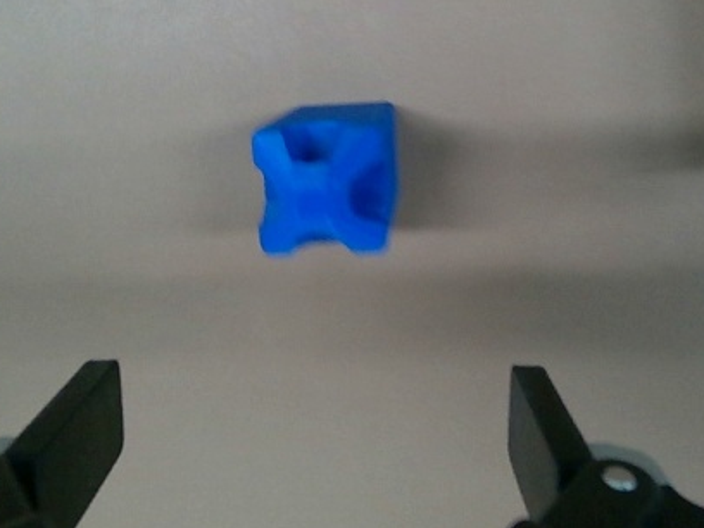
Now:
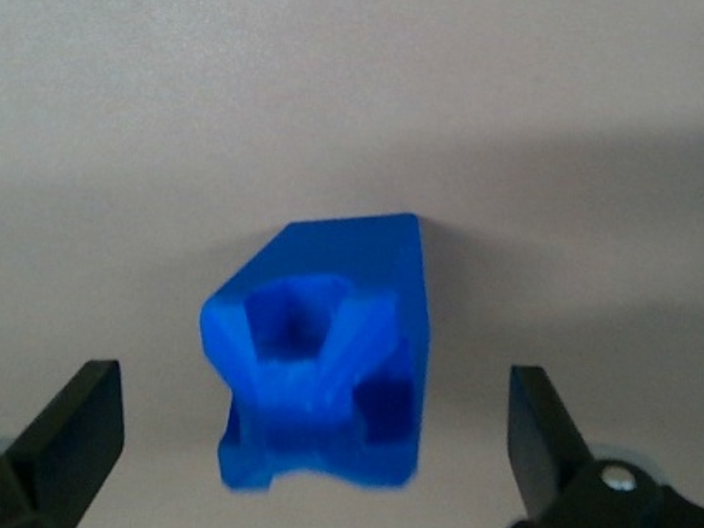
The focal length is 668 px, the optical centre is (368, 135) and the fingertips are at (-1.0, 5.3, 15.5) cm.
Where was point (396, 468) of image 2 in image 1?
[375, 240]
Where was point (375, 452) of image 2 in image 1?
[363, 225]
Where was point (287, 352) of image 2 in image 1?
[309, 158]
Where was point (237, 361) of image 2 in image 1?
[276, 163]
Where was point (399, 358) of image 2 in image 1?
[379, 175]
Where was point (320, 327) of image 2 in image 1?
[330, 146]
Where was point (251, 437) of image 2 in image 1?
[286, 209]
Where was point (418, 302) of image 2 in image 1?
[393, 151]
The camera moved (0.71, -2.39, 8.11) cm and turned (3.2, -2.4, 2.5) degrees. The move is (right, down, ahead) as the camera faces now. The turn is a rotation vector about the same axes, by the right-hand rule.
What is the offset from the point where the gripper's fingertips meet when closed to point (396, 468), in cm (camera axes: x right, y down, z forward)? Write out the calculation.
Match in image 1: (375, 240)
Lens distortion: small
With the camera's turn undone = (375, 240) rotated by (-3.2, 2.4, -2.5) degrees = (409, 278)
Shift in y = 278 - 468 = -190 px
Pixels from centre = 278 - 135 = 143 px
Depth = (focal length * move down - pixels from centre * move ahead) / shift = (668 * (-2.39) - 143 * 8.11) / (-190) = (-1596.52 - 1159.73) / (-190) = -2756.25 / (-190) = 14.5 cm
Right of the camera = (x - centre x) * depth / focal length = (396 - 368) * 14.5 / 668 = 0.6 cm
Down from the camera = (y - centre y) * depth / focal length = (468 - 135) * 14.5 / 668 = 7.2 cm
From the fingertips = (right, down, depth) - fingertips = (0.6, 7.2, 14.5) - (-1.0, 5.3, 15.5) = (1.6, 1.9, -1.0) cm
Between the fingers? no
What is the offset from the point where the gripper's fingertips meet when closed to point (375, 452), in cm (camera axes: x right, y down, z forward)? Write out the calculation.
Match in image 1: (363, 225)
Lens distortion: small
With the camera's turn undone = (363, 225) rotated by (-3.2, 2.4, -2.5) degrees = (396, 263)
Shift in y = 263 - 452 = -189 px
Pixels from centre = 263 - 135 = 128 px
Depth = (focal length * move down - pixels from centre * move ahead) / shift = (668 * (-2.39) - 128 * 8.11) / (-189) = (-1596.52 - 1038.08) / (-189) = -2634.6 / (-189) = 13.9 cm
Right of the camera = (x - centre x) * depth / focal length = (375 - 368) * 13.9 / 668 = 0.1 cm
Down from the camera = (y - centre y) * depth / focal length = (452 - 135) * 13.9 / 668 = 6.6 cm
From the fingertips = (right, down, depth) - fingertips = (0.1, 6.6, 13.9) - (-1.0, 5.3, 15.5) = (1.1, 1.3, -1.6) cm
Between the fingers? maybe
